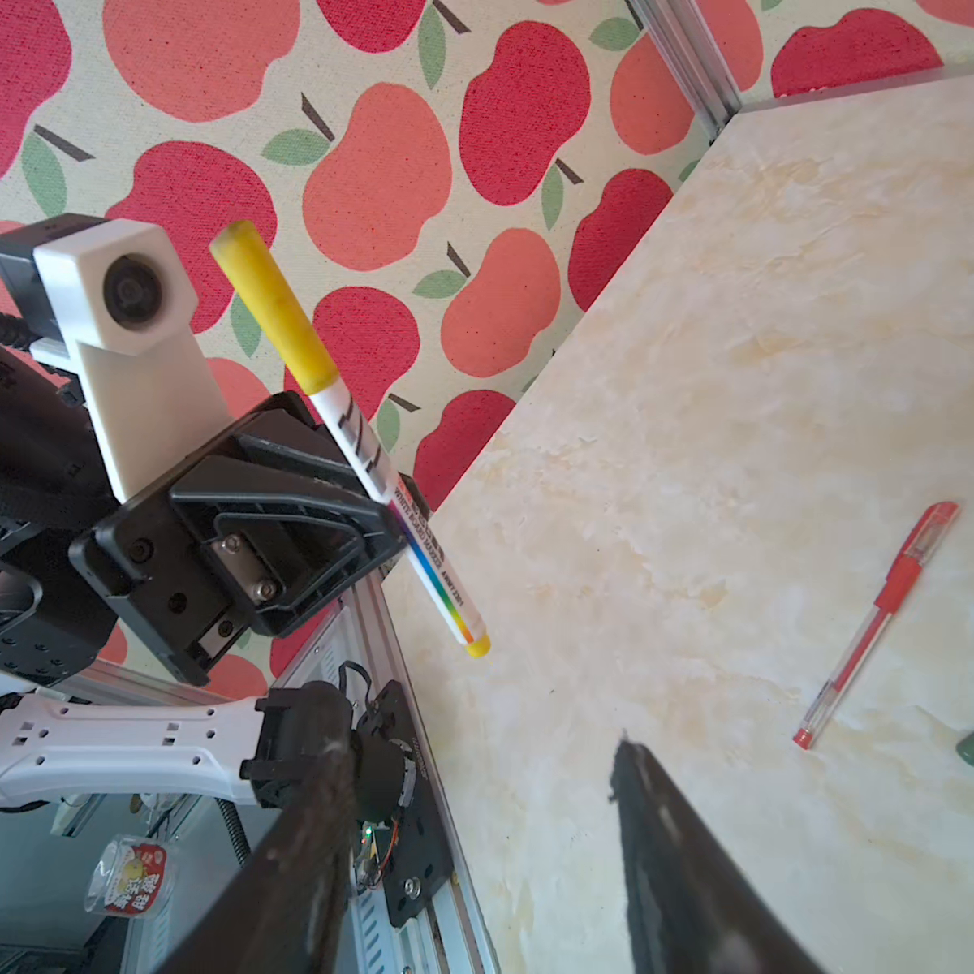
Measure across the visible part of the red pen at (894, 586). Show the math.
True size ≈ 15.3 cm
Edge pixels: (798, 744), (947, 501)
Size in pixels = sqrt((947 - 798)^2 + (744 - 501)^2) = 285 px
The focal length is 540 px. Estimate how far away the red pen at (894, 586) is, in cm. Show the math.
Depth = focal length * true size / size in pixels = 540 * 15.3 / 285 = 29.0 cm
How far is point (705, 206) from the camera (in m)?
0.608
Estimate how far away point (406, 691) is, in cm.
56.9
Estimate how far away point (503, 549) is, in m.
0.571
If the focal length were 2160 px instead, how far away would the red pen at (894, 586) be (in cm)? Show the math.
Depth = focal length * true size / size in pixels = 2160 * 15.3 / 285 = 116.0 cm
